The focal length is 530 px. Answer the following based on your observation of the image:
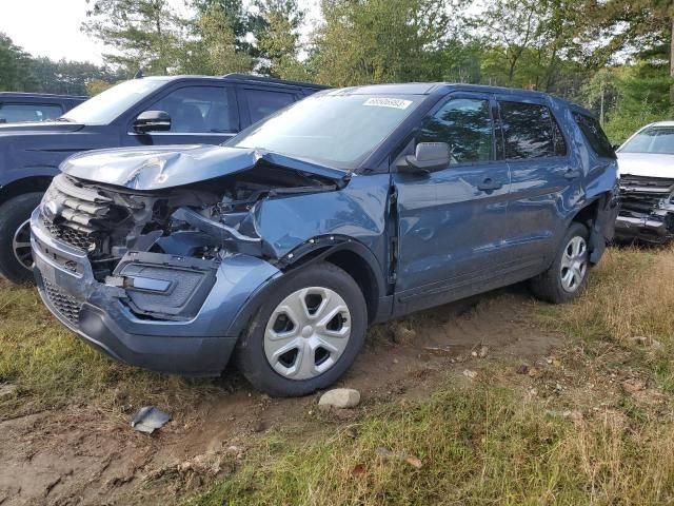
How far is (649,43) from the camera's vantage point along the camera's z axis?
20.9 meters

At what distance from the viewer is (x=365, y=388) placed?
302 centimetres

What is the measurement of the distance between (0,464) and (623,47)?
24.8 meters

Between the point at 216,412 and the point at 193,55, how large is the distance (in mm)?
21797

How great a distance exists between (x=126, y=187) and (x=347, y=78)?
1795 centimetres

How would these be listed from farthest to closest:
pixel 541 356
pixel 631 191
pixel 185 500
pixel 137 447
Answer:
pixel 631 191 > pixel 541 356 > pixel 137 447 > pixel 185 500

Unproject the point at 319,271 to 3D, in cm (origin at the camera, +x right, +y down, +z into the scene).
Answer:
(-9, 10, 279)

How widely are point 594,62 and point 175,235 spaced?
2395 centimetres

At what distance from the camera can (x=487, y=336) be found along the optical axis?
12.9 feet

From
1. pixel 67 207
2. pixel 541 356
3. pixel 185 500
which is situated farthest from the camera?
pixel 541 356

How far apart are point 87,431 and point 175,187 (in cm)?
126

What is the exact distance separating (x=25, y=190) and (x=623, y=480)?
15.1 feet

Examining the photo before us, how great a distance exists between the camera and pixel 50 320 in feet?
12.2

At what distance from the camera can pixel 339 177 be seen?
2908mm

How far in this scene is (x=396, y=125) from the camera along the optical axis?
10.7ft

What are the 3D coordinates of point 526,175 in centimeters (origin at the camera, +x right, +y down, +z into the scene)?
(145, -59, 402)

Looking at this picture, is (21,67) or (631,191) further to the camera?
(21,67)

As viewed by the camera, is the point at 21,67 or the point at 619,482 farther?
the point at 21,67

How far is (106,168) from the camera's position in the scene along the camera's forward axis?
9.11 ft

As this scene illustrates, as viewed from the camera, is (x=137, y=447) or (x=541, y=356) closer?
(x=137, y=447)

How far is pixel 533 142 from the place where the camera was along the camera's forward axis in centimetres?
423

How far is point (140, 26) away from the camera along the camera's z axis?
2572 cm

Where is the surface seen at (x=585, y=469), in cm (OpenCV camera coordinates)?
(101, 88, 214)
